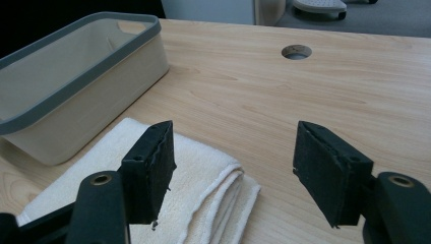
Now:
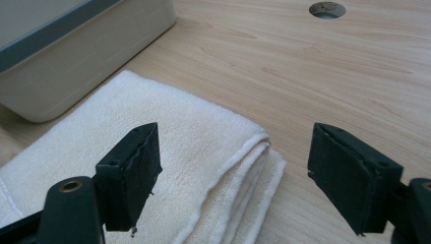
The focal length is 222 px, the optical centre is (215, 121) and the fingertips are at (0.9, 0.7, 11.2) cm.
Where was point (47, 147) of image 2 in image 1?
[64, 186]
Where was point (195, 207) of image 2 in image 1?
[183, 227]
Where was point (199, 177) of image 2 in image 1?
[186, 202]
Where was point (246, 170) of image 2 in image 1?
[222, 194]
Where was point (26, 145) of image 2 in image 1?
[44, 186]
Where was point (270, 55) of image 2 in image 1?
[249, 94]
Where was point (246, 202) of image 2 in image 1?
[225, 221]
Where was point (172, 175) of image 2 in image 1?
[165, 202]
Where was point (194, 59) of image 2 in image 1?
[185, 101]
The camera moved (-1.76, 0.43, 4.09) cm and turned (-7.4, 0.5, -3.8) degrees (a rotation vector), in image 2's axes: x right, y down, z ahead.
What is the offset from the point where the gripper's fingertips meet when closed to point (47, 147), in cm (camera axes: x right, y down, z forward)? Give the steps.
In image 1: (64, 186)
Lens distortion: small
Corrected for the turn = (64, 186) rotated by (7.4, -0.5, 3.8) degrees = (62, 146)
Parallax in x = 62 - 47 = 15 px
Pixels from centre = 62 - 215 = -153 px
Depth = (focal length * move right - pixels from centre * move ahead) / parallax = (222 * (-1.76) - (-153) * 4.09) / 15 = (-390.72 - (-625.77)) / 15 = 235.05 / 15 = 15.7 cm
Right of the camera = (x - centre x) * depth / focal length = (47 - 215) * 15.7 / 222 = -11.9 cm
Down from the camera = (y - centre y) * depth / focal length = (147 - 121) * 15.7 / 222 = 1.8 cm
Offset = (right, down, depth) - fingertips = (-11.9, 1.8, 15.7) - (0.9, 0.7, 11.2) = (-12.8, 1.1, 4.5) cm
Is that point where the fingertips would close? no
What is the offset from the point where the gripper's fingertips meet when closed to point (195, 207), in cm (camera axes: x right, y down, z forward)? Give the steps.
In image 1: (183, 227)
Lens distortion: small
Corrected for the turn = (183, 227) rotated by (7.4, -0.5, 3.8) degrees = (177, 192)
Parallax in x = 177 - 195 = -18 px
Pixels from centre = 177 - 215 = -38 px
Depth = (focal length * move right - pixels from centre * move ahead) / parallax = (222 * (-1.76) - (-38) * 4.09) / (-18) = (-390.72 - (-155.42)) / (-18) = -235.3 / (-18) = 13.1 cm
Right of the camera = (x - centre x) * depth / focal length = (195 - 215) * 13.1 / 222 = -1.2 cm
Down from the camera = (y - centre y) * depth / focal length = (207 - 121) * 13.1 / 222 = 5.1 cm
Offset = (right, down, depth) - fingertips = (-1.2, 5.1, 13.1) - (0.9, 0.7, 11.2) = (-2.1, 4.4, 1.9) cm
Is that point where the fingertips would close? no
